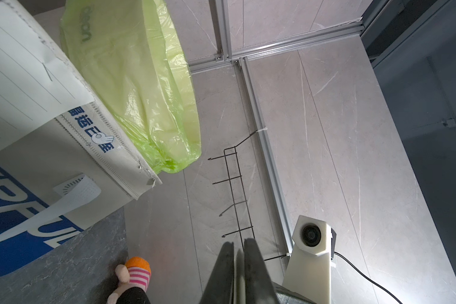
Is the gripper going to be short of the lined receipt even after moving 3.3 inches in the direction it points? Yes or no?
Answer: no
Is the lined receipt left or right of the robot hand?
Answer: left
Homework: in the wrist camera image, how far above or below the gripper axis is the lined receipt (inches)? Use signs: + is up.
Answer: +2.3
